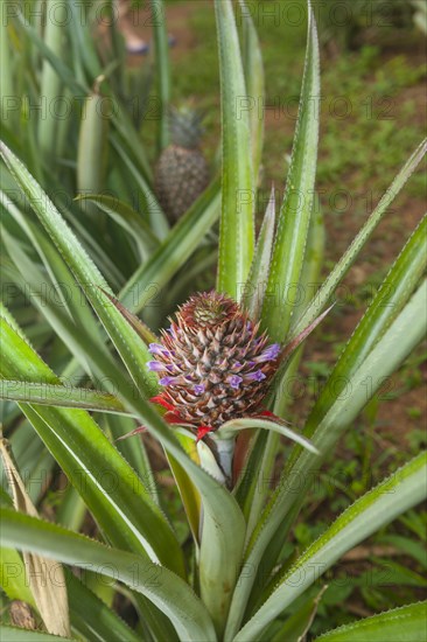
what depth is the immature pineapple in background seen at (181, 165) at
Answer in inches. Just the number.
67.7

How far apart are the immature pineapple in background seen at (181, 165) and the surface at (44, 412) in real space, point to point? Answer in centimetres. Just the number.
72.1

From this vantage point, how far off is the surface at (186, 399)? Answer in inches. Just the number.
41.9

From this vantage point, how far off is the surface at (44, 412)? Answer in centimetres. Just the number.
110.8

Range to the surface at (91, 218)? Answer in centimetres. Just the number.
165.4

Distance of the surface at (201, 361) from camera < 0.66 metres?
no

